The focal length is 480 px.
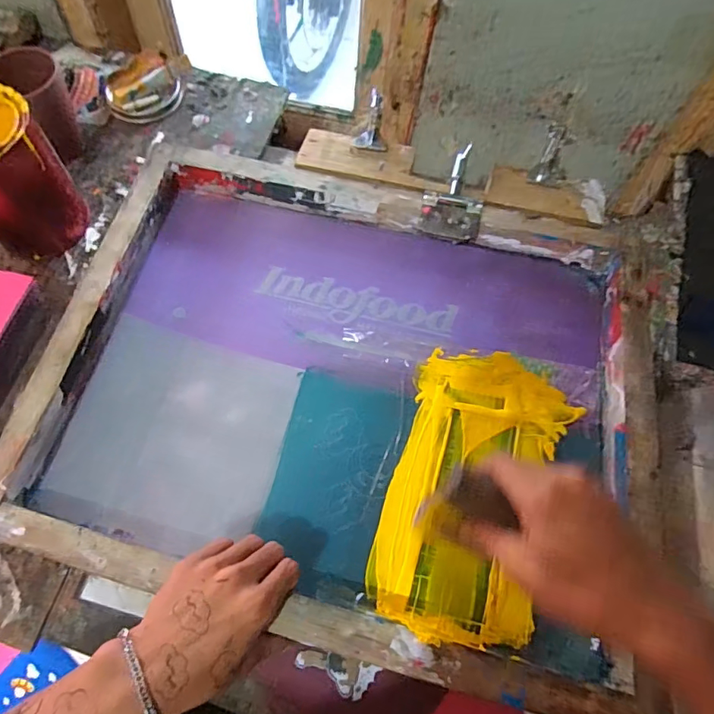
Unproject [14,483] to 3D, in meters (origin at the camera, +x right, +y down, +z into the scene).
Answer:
(-0.293, 0.108, 0.375)

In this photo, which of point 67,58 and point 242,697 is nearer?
point 242,697

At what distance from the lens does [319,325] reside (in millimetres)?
504

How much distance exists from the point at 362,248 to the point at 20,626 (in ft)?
1.629

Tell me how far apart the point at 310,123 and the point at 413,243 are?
35.3 centimetres

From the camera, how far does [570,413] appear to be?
47.3 cm

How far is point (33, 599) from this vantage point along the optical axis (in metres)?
0.389

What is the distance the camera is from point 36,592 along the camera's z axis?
39.1cm

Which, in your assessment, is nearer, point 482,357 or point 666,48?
point 482,357

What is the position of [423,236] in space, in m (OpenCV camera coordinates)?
(0.071, -0.131, 0.559)

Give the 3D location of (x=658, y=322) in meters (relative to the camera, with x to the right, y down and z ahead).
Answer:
(0.316, -0.033, 0.551)

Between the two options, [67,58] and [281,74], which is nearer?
[67,58]

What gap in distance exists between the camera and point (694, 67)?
1.836ft

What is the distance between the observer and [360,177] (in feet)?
1.826

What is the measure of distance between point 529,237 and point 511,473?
0.321 metres

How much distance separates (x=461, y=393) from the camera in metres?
0.481

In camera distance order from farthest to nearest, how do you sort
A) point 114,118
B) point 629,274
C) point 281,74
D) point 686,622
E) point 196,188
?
1. point 281,74
2. point 114,118
3. point 196,188
4. point 629,274
5. point 686,622

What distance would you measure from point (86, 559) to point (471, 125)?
2.181 feet

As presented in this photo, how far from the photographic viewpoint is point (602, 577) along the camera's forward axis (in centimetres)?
25.7

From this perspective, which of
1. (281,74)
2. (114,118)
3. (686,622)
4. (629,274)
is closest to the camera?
(686,622)

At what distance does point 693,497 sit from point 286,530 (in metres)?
0.342

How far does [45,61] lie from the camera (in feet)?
1.709

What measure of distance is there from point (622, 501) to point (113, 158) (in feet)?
2.219
